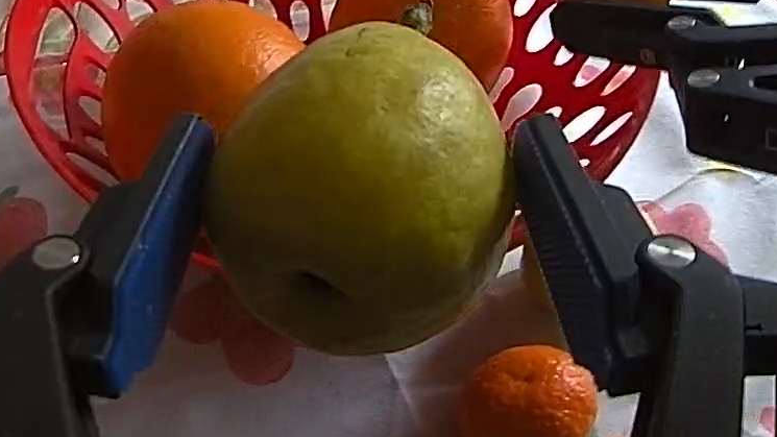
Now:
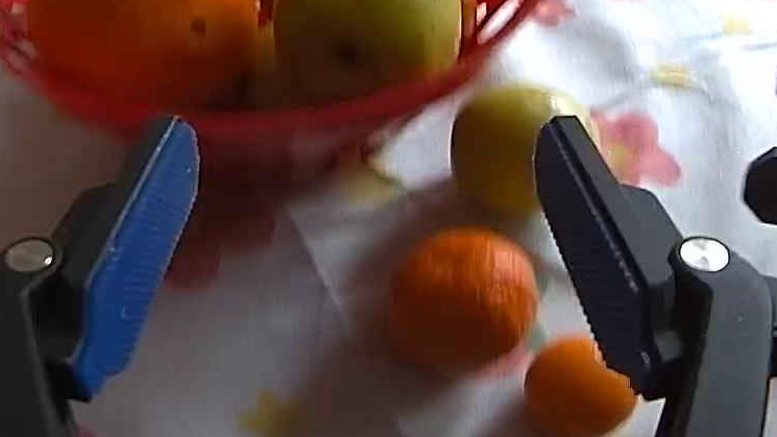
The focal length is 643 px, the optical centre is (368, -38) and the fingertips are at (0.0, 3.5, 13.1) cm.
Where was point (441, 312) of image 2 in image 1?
[512, 425]
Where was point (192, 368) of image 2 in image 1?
out of view
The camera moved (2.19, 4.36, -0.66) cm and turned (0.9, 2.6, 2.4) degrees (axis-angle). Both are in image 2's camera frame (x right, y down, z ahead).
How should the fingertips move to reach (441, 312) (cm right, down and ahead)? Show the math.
In image 1: (512, 425)
Lens distortion: too large to triangulate
Estimated depth: about 16.0 cm
Right of the camera: about 2.1 cm
Down from the camera: about 9.8 cm
Offset = (right, down, depth) - fingertips = (2.1, 9.8, 16.0) - (0.0, 3.5, 13.1) = (2.1, 6.3, 2.9) cm
If I closed now, would that point be between the fingertips? no
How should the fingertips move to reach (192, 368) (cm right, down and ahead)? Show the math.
In image 1: out of view, so can't triangulate
Estimated depth: about 17.2 cm
Right of the camera: about -5.7 cm
Down from the camera: about 13.1 cm
Offset = (right, down, depth) - fingertips = (-5.7, 13.1, 17.2) - (0.0, 3.5, 13.1) = (-5.7, 9.6, 4.1) cm
If I closed now, would that point be between the fingertips? no
